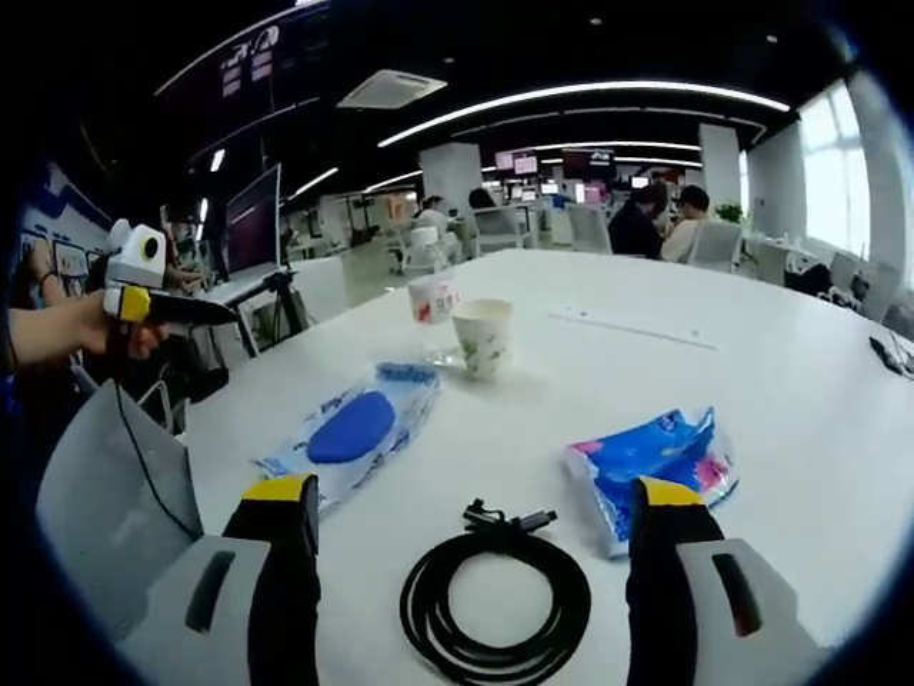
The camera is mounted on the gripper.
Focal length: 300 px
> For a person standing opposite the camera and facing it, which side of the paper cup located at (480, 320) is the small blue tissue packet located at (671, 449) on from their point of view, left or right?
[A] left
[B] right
[A]
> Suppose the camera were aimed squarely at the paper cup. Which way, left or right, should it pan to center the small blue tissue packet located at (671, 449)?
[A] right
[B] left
[A]
